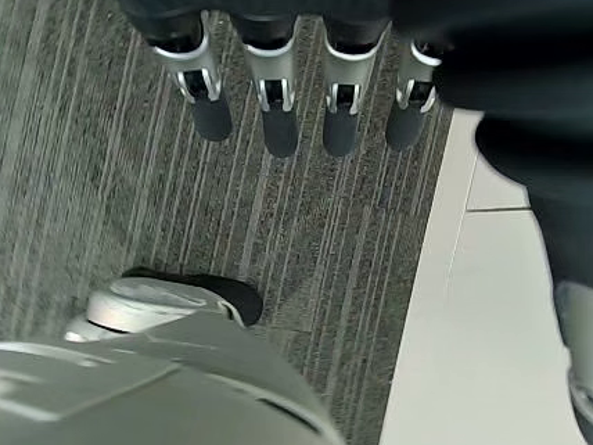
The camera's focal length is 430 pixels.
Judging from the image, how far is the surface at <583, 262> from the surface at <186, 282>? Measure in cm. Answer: They're about 58.4 centimetres apart.
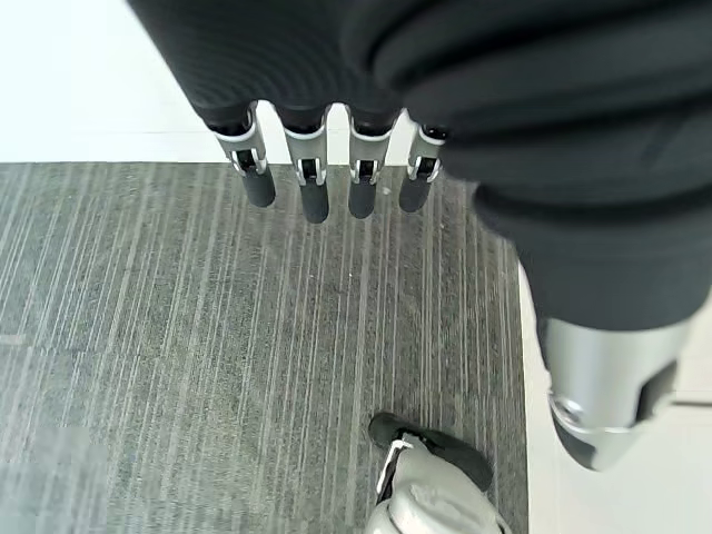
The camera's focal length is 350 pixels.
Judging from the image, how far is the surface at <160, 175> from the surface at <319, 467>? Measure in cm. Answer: They're about 64.1 centimetres apart.
